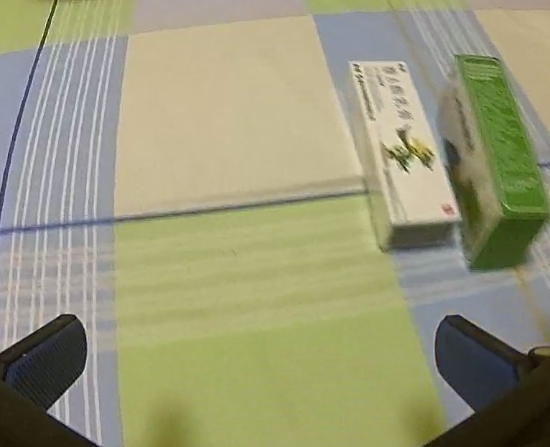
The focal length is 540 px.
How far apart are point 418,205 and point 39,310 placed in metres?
0.20

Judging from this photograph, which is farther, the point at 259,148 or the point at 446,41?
the point at 446,41

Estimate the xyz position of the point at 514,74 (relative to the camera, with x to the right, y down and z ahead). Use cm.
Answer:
(18.4, -11.1, 37.1)

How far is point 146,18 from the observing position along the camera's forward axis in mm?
392

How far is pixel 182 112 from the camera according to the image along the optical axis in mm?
336

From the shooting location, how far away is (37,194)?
0.29 metres

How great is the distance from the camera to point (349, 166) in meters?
0.31

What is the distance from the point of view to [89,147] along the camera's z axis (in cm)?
31.7

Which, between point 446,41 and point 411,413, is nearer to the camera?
point 411,413

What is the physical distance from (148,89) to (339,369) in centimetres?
22.0

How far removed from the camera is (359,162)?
0.32 m

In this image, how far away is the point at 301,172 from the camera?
1.021ft

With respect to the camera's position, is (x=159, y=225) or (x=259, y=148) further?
(x=259, y=148)

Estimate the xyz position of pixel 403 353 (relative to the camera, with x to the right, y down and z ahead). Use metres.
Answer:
(0.062, 0.063, 0.249)

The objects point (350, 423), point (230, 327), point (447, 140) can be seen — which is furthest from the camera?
point (447, 140)

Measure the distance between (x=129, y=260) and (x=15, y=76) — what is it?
0.19 meters

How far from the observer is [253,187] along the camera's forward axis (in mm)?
304

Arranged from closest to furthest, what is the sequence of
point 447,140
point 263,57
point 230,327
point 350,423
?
1. point 350,423
2. point 230,327
3. point 447,140
4. point 263,57

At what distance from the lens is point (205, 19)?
0.39 metres

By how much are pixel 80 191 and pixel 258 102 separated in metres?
0.13

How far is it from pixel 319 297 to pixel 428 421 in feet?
0.27

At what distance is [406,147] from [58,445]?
0.836 ft

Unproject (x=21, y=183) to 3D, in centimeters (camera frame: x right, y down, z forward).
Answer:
(-15.3, -2.3, 29.8)
